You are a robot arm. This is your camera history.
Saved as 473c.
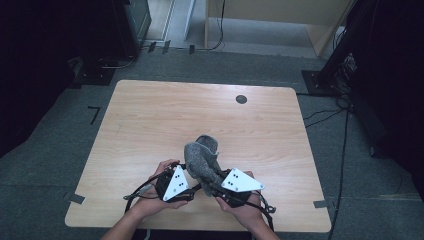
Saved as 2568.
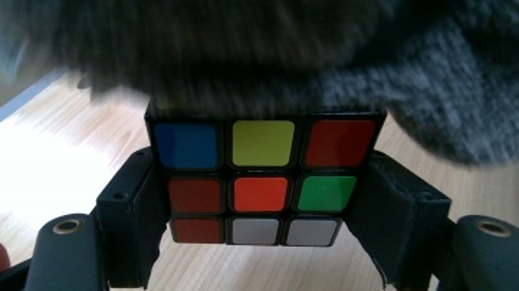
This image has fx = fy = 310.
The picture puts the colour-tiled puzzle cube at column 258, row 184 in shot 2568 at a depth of 94 mm.
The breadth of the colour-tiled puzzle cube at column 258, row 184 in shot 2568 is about 58 mm.
